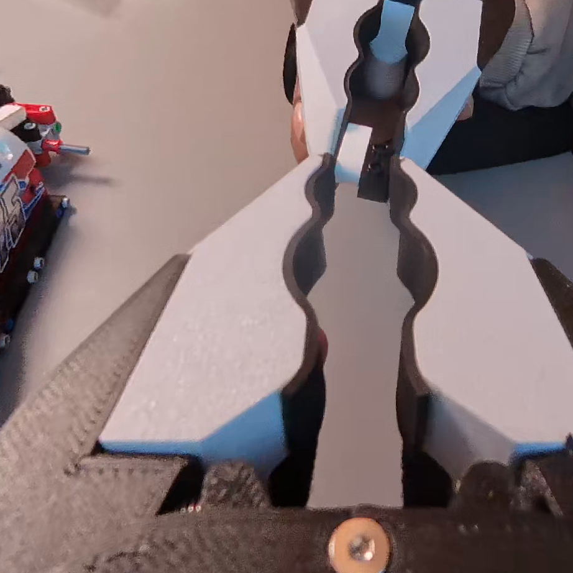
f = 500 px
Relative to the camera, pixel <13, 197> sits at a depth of 24.0cm.
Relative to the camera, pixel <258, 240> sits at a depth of 10.1cm.
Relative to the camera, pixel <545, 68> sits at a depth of 27.8cm.
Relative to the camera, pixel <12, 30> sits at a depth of 38.7cm.
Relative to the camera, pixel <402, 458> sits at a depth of 20.0cm.
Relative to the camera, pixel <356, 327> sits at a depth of 23.5cm.
